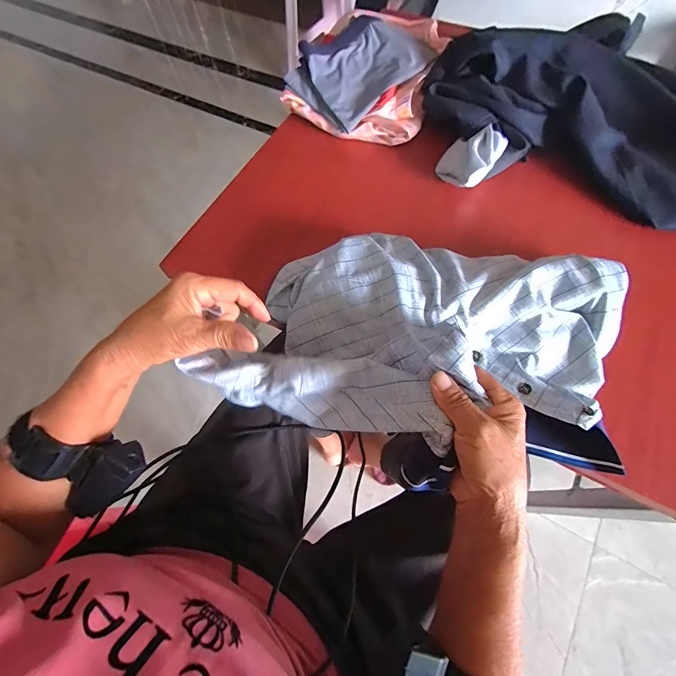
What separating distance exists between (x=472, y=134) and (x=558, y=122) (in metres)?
0.117

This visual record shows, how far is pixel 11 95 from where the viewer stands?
165.8 centimetres

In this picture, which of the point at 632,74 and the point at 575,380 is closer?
the point at 575,380

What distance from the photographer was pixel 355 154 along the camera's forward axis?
55.0 cm

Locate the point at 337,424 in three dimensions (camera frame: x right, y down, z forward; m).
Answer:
(0.000, 0.082, 0.345)

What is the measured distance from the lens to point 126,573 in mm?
255

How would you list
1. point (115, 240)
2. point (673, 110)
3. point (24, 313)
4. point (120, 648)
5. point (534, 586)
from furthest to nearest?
point (115, 240) → point (24, 313) → point (534, 586) → point (673, 110) → point (120, 648)

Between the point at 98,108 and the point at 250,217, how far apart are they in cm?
173.8

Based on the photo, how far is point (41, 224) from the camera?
1304 millimetres

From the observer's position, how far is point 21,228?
1332mm

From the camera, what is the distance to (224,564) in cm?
34.0

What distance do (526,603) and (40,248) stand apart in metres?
1.707

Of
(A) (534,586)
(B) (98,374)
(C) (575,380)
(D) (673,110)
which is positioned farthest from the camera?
(A) (534,586)

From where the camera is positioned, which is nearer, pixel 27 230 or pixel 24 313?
pixel 24 313

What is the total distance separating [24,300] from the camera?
1152mm

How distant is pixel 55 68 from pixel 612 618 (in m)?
2.795

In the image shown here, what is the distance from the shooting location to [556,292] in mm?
389

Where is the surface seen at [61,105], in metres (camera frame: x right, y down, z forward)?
(-1.271, -1.067, 1.665)

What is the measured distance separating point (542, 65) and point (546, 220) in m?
0.208

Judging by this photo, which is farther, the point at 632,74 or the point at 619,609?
the point at 619,609

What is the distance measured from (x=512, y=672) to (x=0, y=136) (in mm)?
2470

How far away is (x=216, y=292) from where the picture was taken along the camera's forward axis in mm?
293

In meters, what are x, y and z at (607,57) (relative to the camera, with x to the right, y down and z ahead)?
(0.356, -0.370, 0.478)
